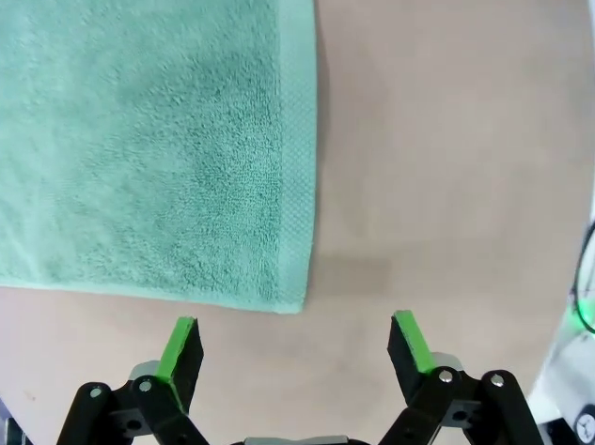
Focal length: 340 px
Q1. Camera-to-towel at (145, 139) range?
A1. 16.4 centimeters, roughly.

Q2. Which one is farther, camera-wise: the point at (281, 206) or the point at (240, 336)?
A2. Looks like the point at (240, 336).

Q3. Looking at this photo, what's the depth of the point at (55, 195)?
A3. I'd estimate 17.9 centimeters.

